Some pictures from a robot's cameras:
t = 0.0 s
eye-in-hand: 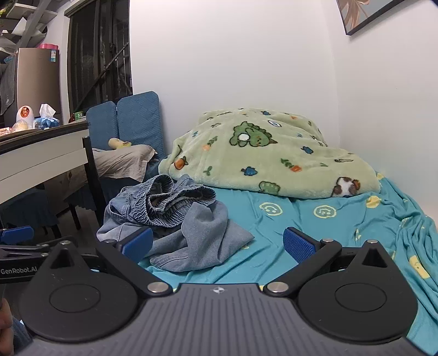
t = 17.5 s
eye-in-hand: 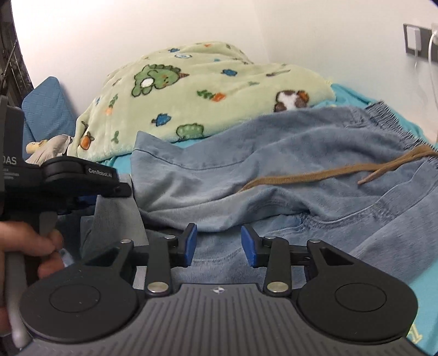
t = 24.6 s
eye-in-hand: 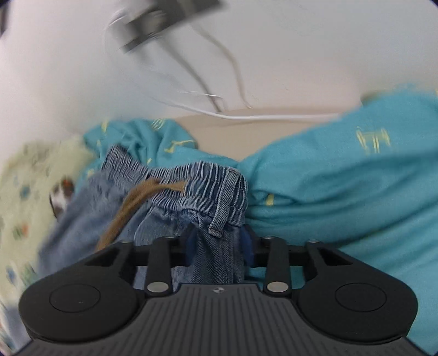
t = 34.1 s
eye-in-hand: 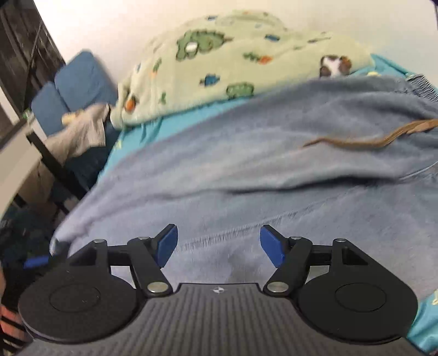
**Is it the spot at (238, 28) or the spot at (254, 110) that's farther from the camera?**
spot at (238, 28)

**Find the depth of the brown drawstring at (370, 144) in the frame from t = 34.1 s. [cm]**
20.5

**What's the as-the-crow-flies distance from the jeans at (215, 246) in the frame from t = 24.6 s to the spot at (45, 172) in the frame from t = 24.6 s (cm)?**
68.8

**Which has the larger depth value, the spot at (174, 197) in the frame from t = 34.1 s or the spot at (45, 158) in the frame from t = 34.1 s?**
spot at (45, 158) in the frame from t = 34.1 s

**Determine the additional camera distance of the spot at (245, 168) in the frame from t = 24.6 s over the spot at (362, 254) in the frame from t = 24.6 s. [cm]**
9.4

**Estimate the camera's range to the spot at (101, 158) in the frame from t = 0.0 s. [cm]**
101.9

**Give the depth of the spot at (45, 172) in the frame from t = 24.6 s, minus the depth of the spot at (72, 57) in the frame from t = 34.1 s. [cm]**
-38.7

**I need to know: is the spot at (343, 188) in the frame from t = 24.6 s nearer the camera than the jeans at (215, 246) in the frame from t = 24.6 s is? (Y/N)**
N

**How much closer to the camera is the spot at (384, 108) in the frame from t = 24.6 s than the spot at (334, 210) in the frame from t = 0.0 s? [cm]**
33.6

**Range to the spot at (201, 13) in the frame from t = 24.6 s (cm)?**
23.7

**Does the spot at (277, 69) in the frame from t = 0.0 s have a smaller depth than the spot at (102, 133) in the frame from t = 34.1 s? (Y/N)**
N

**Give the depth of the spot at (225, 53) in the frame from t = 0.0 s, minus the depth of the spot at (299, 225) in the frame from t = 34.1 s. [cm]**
96.8

